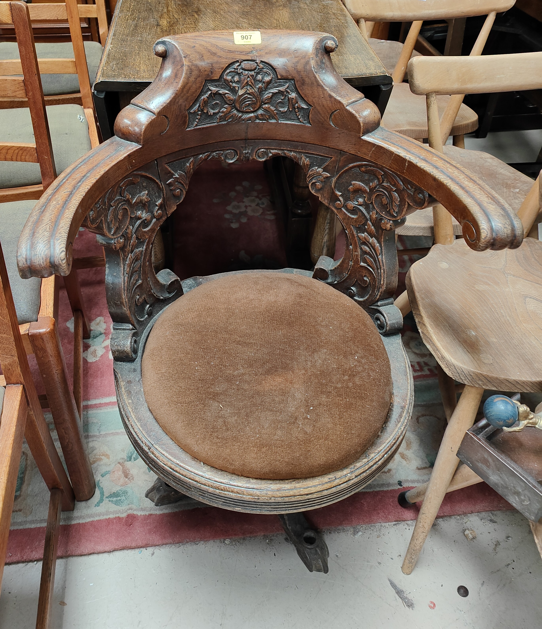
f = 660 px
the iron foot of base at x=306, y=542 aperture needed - 5 cm
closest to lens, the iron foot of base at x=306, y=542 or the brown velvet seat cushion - the brown velvet seat cushion
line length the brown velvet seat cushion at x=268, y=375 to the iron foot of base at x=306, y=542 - 41 cm
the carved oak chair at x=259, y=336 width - 71 cm
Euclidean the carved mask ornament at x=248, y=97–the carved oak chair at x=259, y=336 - 35 cm
